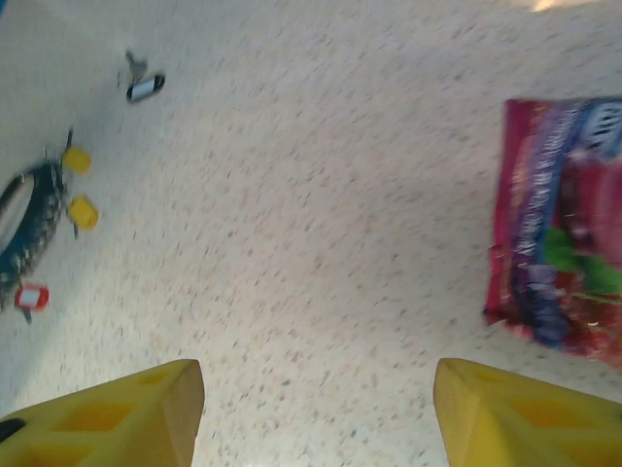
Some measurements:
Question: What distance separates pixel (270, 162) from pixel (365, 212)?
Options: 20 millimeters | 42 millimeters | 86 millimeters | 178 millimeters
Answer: 86 millimeters

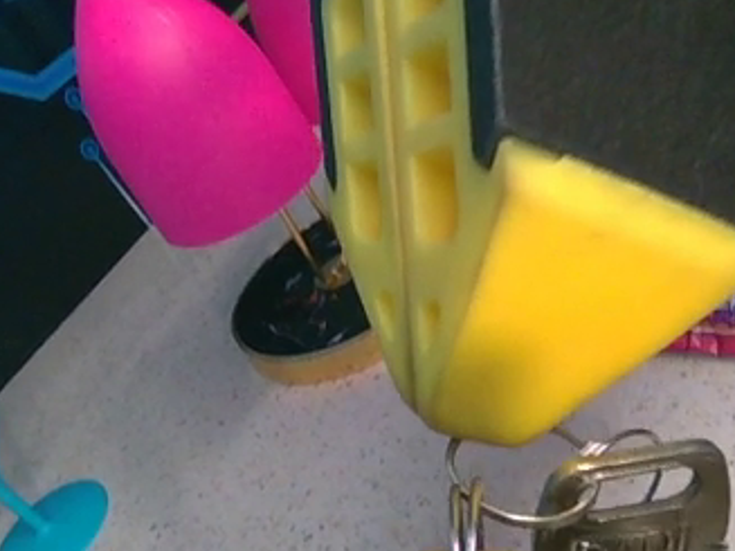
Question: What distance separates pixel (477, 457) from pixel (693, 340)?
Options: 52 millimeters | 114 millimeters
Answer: 114 millimeters

